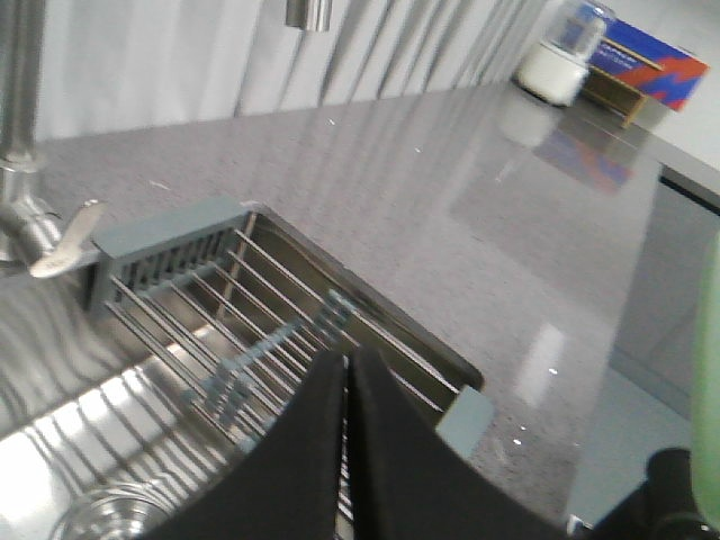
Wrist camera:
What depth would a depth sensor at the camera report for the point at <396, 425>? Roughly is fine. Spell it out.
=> eighty-four millimetres
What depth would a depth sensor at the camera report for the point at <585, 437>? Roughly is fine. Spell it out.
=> five hundred seventy-five millimetres
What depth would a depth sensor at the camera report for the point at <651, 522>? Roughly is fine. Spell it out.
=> four hundred sixty-nine millimetres
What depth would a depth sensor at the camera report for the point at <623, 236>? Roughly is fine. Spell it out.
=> one thousand one hundred fifty-one millimetres
